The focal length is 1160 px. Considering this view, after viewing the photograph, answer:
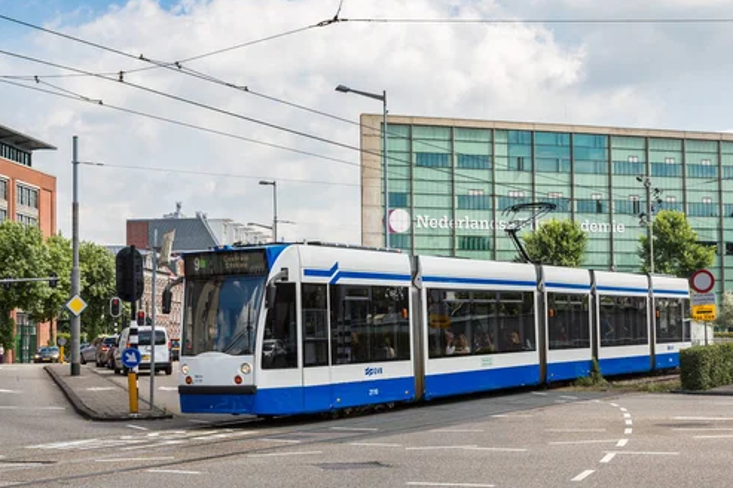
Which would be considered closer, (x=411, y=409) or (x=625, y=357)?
(x=411, y=409)

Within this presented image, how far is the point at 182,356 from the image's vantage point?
19.5 metres

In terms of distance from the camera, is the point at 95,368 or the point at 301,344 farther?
the point at 95,368

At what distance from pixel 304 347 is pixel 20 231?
64.1 metres

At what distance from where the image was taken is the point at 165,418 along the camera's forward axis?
2205cm

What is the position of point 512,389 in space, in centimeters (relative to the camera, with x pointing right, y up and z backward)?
(372, -370, -2949)

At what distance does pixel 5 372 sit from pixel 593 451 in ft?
134

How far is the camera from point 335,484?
441 inches

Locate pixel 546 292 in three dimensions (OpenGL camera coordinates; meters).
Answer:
(4.43, -1.19, -28.47)

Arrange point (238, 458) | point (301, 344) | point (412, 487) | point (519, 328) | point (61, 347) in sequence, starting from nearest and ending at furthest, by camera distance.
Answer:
point (412, 487)
point (238, 458)
point (301, 344)
point (519, 328)
point (61, 347)

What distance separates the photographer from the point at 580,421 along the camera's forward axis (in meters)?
18.6

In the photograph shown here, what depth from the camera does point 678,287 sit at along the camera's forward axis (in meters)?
37.1

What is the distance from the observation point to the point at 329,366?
1994 cm

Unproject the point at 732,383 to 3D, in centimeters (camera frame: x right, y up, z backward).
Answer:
(920, -350, -2900)

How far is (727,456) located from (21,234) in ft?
235

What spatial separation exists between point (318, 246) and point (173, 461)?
7.03 m

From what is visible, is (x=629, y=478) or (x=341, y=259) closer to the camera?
(x=629, y=478)

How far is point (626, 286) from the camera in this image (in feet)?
109

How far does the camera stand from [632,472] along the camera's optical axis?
1165 cm

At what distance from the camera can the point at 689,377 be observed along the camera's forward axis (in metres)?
26.5

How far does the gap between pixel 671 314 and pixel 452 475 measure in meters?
26.2

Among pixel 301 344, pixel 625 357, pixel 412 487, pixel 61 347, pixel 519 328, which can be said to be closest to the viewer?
pixel 412 487

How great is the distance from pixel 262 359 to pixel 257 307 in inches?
34.0
